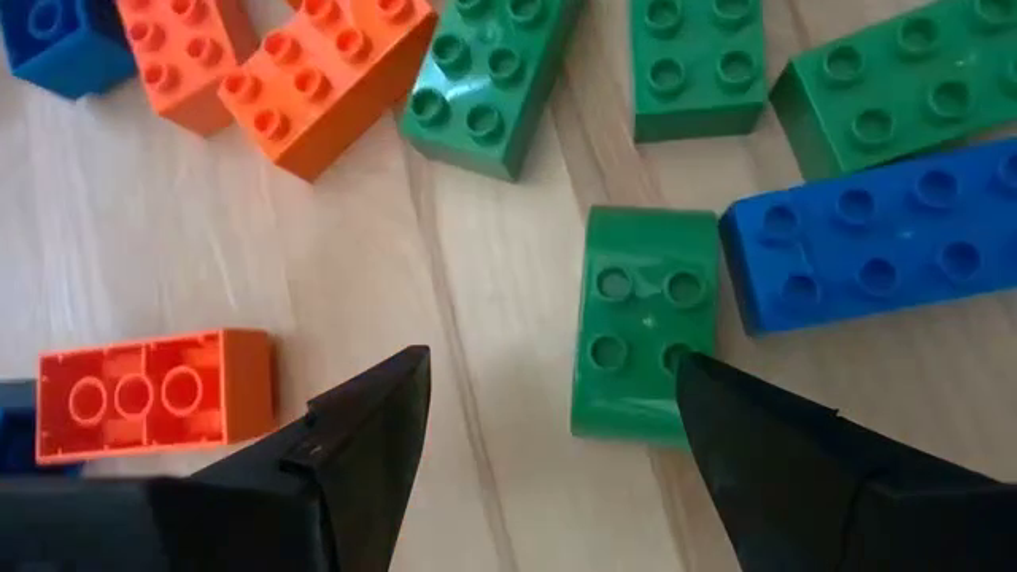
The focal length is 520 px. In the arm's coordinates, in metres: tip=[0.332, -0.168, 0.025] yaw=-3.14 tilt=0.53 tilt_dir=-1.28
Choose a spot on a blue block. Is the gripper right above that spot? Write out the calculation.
Blue block: pixel (887, 239)
Spot straight below the gripper: (566, 380)
Error right in the picture ≈ 0.072 m
Error up in the picture ≈ 0.031 m
Picture right, in the arm's axes = (cos(yaw), sin(yaw)) = (cos(-3.14), sin(-3.14)) = (-1.000, -0.002)
Picture up, in the arm's axes = (-sin(yaw), cos(yaw)) = (0.002, -1.000)
Move = error right × picture right + error up × picture up = 0.072 × (-1.000, -0.002) + 0.031 × (0.002, -1.000) = (-0.072, -0.031) m
Target = tip + move = (0.332, -0.168) + (-0.072, -0.031) = (0.260, -0.199) m
Distance to move = √((-0.072)² + (-0.031)²) = 0.078 m
Lined up (within 0.02 m)? 0.078 ≥ 0.02, so no
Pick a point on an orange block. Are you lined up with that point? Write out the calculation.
Orange block: pixel (329, 72)
Spot straight below the gripper: (566, 380)
Error right in the picture ≈ -0.067 m
Error up in the picture ≈ 0.088 m
Picture right, in the arm's axes = (cos(yaw), sin(yaw)) = (cos(-3.14), sin(-3.14)) = (-1.000, -0.002)
Picture up, in the arm's axes = (-sin(yaw), cos(yaw)) = (0.002, -1.000)
Move = error right × picture right + error up × picture up = -0.067 × (-1.000, -0.002) + 0.088 × (0.002, -1.000) = (0.067, -0.088) m
Target = tip + move = (0.332, -0.168) + (0.067, -0.088) = (0.399, -0.256) m
Distance to move = √(0.067² + (-0.088)²) = 0.111 m
Lined up (within 0.02 m)? 0.111 ≥ 0.02, so no
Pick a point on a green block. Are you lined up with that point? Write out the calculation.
Green block: pixel (647, 312)
Spot straight below the gripper: (566, 380)
Error right in the picture ≈ 0.019 m
Error up in the picture ≈ 0.016 m
Picture right, in the arm's axes = (cos(yaw), sin(yaw)) = (cos(-3.14), sin(-3.14)) = (-1.000, -0.002)
Picture up, in the arm's axes = (-sin(yaw), cos(yaw)) = (0.002, -1.000)
Move = error right × picture right + error up × picture up = 0.019 × (-1.000, -0.002) + 0.016 × (0.002, -1.000) = (-0.019, -0.016) m
Target = tip + move = (0.332, -0.168) + (-0.019, -0.016) = (0.313, -0.184) m
Distance to move = √((-0.019)² + (-0.016)²) = 0.025 m
Lined up (within 0.02 m)? 0.025 ≥ 0.02, so no
